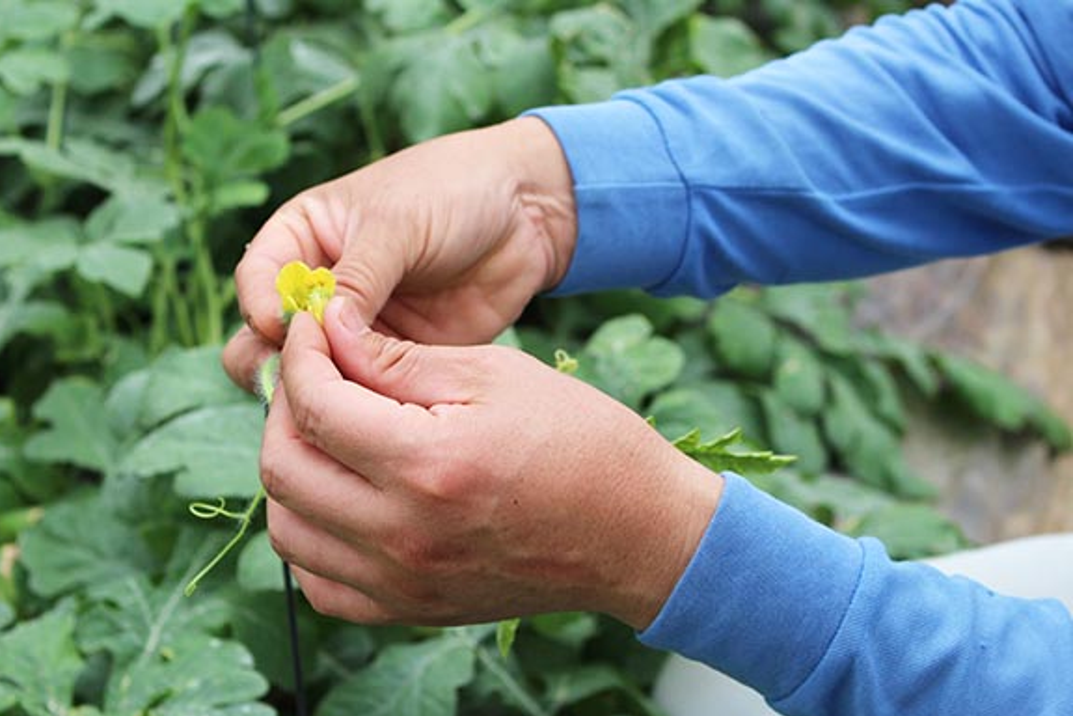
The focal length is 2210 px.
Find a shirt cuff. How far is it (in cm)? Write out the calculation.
Pixel: (760, 592)
Opposite edges: (705, 662), (814, 523)
Size in the image = √((814 − 705)² + (662 − 523)²) = 177 px
Real size ≈ 6.0 cm
Depth = focal length × real size / size in the image = 2210 × 6.0 / 177 = 74.9 cm
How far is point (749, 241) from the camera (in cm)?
93.2
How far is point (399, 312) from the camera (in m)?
0.877
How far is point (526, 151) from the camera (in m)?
0.882
